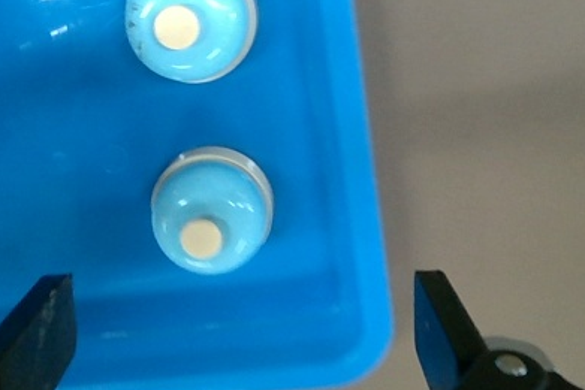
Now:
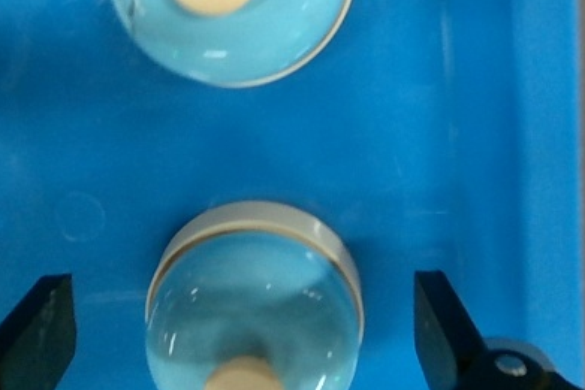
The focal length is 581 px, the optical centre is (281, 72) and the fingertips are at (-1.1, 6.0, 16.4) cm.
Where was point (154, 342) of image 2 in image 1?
[156, 217]
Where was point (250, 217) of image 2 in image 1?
[207, 153]
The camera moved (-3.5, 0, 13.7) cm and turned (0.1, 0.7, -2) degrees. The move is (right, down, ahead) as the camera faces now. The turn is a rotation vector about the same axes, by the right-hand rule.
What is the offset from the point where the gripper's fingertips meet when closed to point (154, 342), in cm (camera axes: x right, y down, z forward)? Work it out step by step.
Match in image 1: (156, 217)
Lens distortion: small
Corrected for the turn = (156, 217) rotated by (-0.1, -0.7, 2) degrees = (143, 214)
Disparity in y = 214 - 342 = -128 px
Pixels from centre = 214 - 72 = 142 px
Depth = (focal length × move down - pixels from centre × move ahead) / disparity = (581 × 0 - 142 × 13.7) / (-128) = (0 - 1945.4) / (-128) = -1945.4 / (-128) = 15.2 cm
Right of the camera = (x - centre x) × depth / focal length = (154 - 281) × 15.2 / 581 = -3.3 cm
Down from the camera = (y - centre y) × depth / focal length = (342 - 72) × 15.2 / 581 = 7.1 cm
Offset = (right, down, depth) - fingertips = (-3.3, 7.1, 15.2) - (-1.1, 6.0, 16.4) = (-2.2, 1.1, -1.2) cm
Would the fingertips close on that exact spot? maybe
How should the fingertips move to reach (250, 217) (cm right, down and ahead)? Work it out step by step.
Match in image 1: (207, 153)
Lens distortion: small
Corrected for the turn = (207, 153) rotated by (-0.1, -0.7, 2) degrees = (197, 151)
Disparity in y = 151 - 217 = -66 px
Pixels from centre = 151 - 72 = 79 px
Depth = (focal length × move down - pixels from centre × move ahead) / disparity = (581 × 0 - 79 × 13.7) / (-66) = (0 - 1082.3) / (-66) = -1082.3 / (-66) = 16.4 cm
Right of the camera = (x - centre x) × depth / focal length = (250 - 281) × 16.4 / 581 = -0.9 cm
Down from the camera = (y - centre y) × depth / focal length = (217 - 72) × 16.4 / 581 = 4.1 cm
Offset = (right, down, depth) - fingertips = (-0.9, 4.1, 16.4) - (-1.1, 6.0, 16.4) = (0.2, -1.9, 0.0) cm
Would the fingertips close on that exact spot? no
